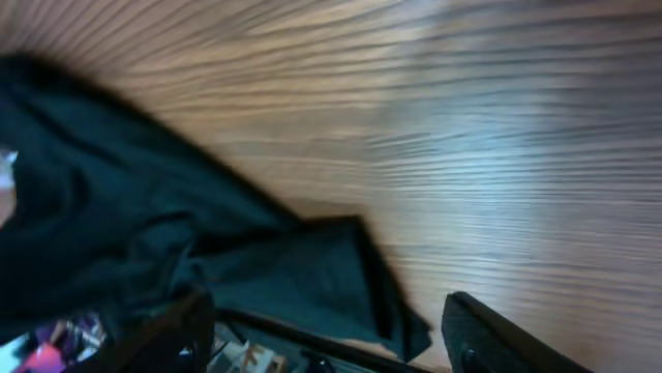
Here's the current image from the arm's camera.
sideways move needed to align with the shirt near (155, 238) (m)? left 0.191 m
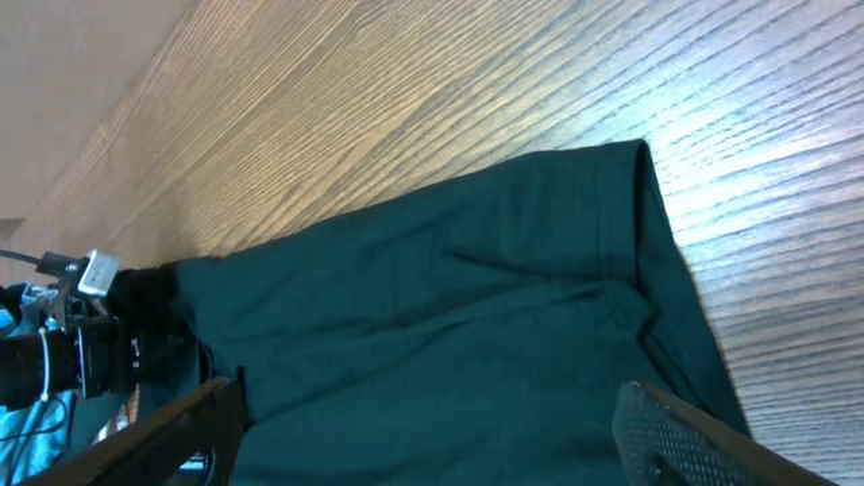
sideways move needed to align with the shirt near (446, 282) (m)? right 0.011 m
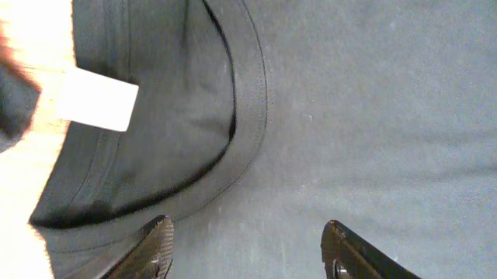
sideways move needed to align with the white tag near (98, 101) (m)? left 0.090 m
